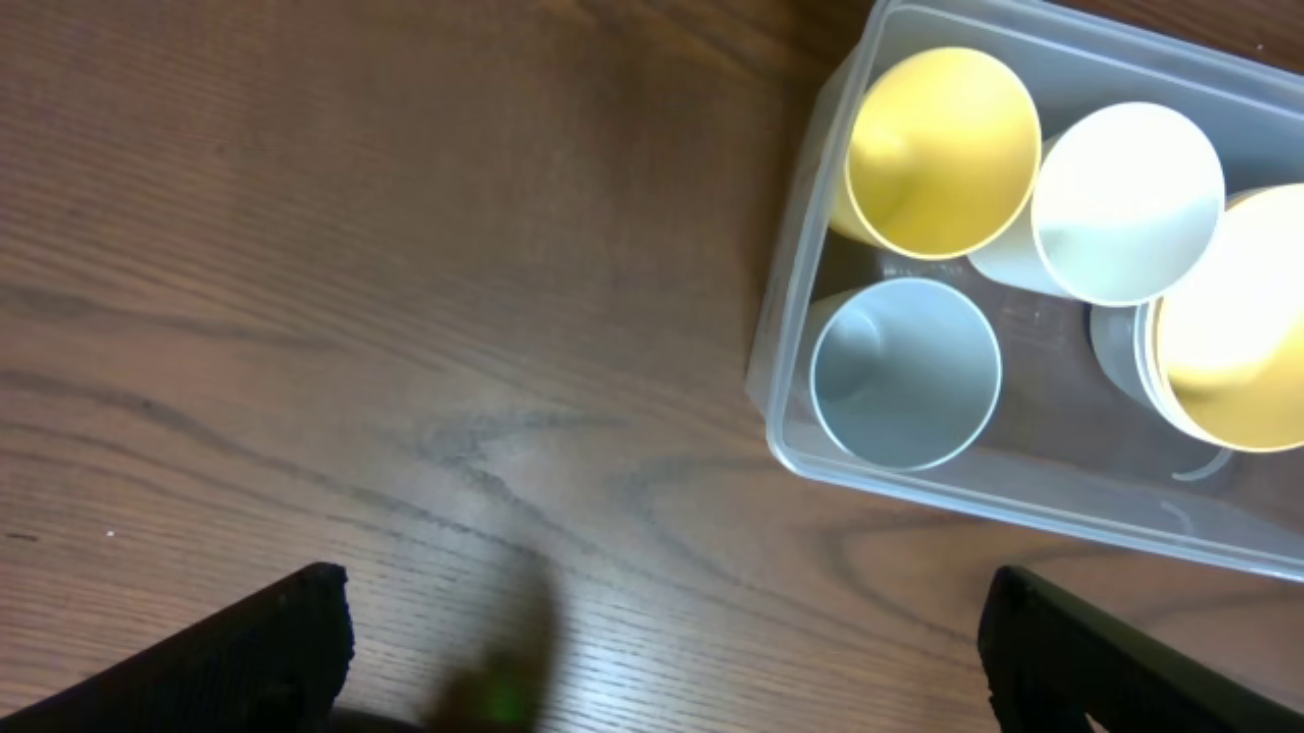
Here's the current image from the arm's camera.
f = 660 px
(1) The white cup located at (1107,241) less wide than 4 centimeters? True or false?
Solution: false
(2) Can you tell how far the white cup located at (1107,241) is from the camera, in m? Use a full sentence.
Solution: The estimated depth of the white cup located at (1107,241) from the camera is 0.269 meters.
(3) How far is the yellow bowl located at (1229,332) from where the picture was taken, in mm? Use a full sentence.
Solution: The camera sees the yellow bowl located at (1229,332) at a depth of 333 millimeters.
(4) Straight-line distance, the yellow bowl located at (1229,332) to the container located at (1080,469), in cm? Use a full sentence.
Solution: The yellow bowl located at (1229,332) and the container located at (1080,469) are 9.8 centimeters apart.
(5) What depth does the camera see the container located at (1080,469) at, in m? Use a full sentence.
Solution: Relative to the camera, the container located at (1080,469) sits at a depth of 0.362 meters.
